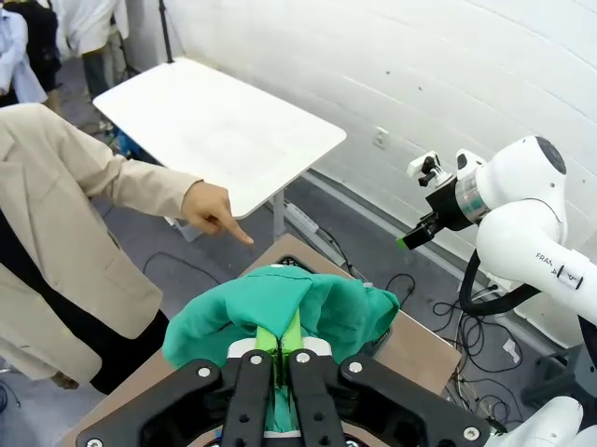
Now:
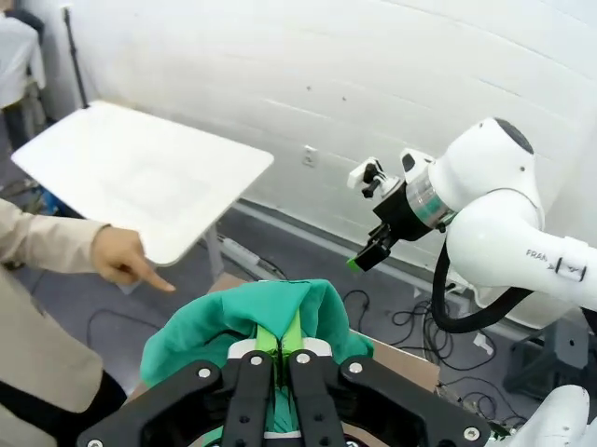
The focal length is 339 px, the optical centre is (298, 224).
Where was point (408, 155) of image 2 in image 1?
[462, 155]
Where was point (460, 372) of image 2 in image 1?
[484, 372]
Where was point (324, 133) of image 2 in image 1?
[397, 118]
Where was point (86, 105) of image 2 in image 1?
[170, 60]
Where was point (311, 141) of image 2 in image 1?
[384, 123]
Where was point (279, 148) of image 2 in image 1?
[353, 126]
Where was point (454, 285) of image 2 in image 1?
[497, 287]
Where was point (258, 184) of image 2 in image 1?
[328, 158]
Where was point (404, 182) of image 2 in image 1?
[455, 178]
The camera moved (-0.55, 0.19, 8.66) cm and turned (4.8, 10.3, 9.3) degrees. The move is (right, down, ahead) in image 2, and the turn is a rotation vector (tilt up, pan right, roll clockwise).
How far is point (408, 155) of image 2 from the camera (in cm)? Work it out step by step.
In image 1: (462, 155)
Lens distortion: too large to triangulate
Estimated depth ≈ 49.2 cm
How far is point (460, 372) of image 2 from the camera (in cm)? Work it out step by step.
In image 1: (484, 372)
Lens distortion: too large to triangulate
Estimated depth ≈ 154.1 cm
